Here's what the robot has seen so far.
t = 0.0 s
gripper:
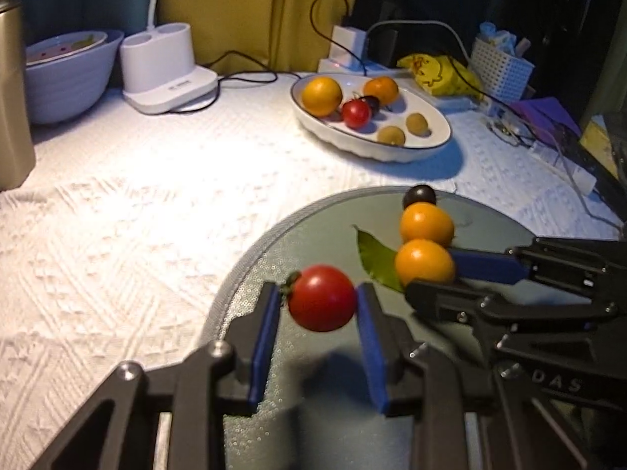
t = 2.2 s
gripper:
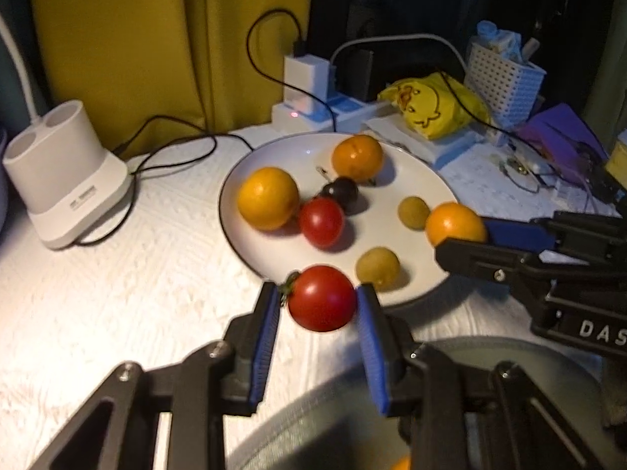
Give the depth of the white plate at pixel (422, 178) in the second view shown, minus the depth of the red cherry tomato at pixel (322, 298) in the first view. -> 14.4 cm
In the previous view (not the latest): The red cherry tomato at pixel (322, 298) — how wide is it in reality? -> 2.7 cm
